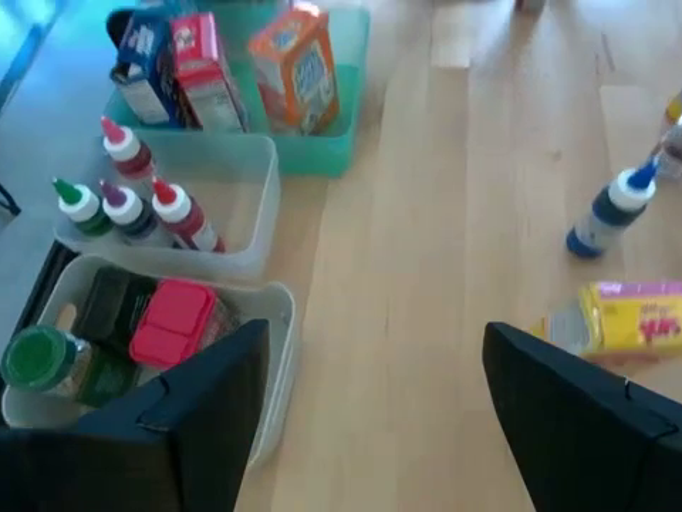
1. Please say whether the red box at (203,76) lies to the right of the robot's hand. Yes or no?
No.
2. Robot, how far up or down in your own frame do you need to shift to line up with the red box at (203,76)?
Up 0.070 metres.
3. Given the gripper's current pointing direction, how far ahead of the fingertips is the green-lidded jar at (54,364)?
0.164 metres.
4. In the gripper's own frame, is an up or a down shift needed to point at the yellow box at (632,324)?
Down.
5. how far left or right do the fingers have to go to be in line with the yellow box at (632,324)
Right 0.164 metres.
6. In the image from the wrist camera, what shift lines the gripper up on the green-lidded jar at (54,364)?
Left 0.195 metres, down 0.113 metres.
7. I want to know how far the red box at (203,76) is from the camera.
0.401 metres.
